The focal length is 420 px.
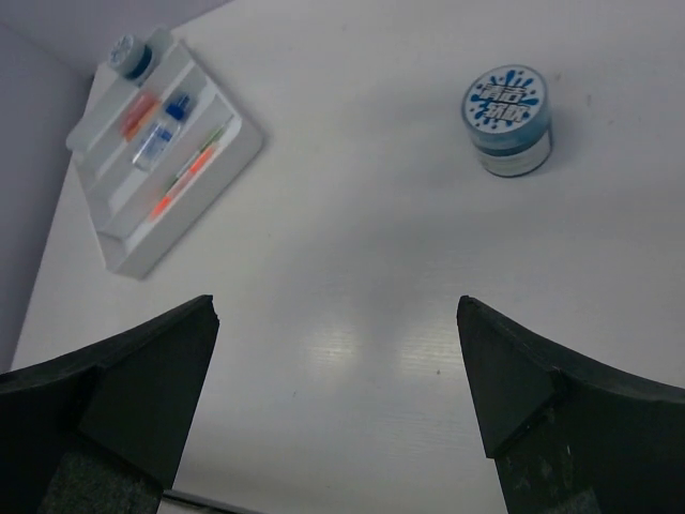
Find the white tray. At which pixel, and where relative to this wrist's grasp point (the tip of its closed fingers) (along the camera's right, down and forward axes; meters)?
(126, 237), offset (-0.320, -0.044, 0.454)

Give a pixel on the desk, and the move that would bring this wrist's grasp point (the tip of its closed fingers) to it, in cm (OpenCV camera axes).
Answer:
[353,246], offset (0.8, -2.6, 27.6)

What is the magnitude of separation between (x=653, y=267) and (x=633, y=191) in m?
0.062

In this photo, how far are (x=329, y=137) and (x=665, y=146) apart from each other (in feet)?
1.043

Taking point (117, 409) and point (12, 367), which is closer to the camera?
point (117, 409)

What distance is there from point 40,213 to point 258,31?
518mm

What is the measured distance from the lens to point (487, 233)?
36.5 centimetres

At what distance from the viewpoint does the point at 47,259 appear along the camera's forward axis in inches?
27.68

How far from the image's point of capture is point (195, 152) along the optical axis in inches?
22.69

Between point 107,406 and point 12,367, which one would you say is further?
point 12,367

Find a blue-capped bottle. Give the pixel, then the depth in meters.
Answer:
(162, 134), 0.606 meters

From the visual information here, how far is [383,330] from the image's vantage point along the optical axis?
0.384 metres

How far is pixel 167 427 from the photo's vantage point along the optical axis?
4.41 inches

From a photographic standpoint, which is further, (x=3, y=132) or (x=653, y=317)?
(x=3, y=132)

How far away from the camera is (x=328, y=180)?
1.528ft

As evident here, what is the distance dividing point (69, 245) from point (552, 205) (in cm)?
71.7

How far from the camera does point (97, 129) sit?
28.75 inches

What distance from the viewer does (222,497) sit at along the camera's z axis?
412 millimetres

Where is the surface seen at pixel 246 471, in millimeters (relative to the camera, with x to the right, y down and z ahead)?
(-103, 213, 407)

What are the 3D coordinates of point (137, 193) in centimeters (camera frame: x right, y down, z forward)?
(-29.3, -8.3, 57.1)
